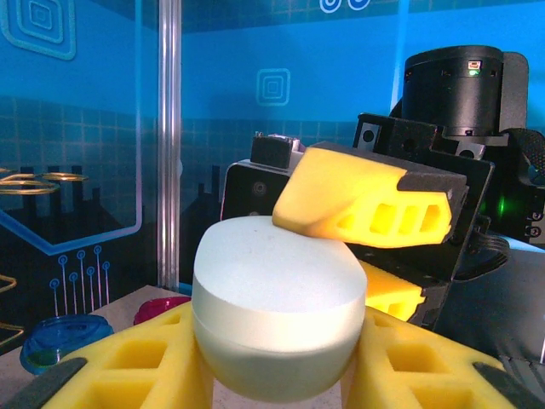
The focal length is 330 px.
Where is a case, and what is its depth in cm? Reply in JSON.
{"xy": [272, 315], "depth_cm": 6.5}
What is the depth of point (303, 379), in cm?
7.0
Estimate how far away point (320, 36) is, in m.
0.646
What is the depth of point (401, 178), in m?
0.096
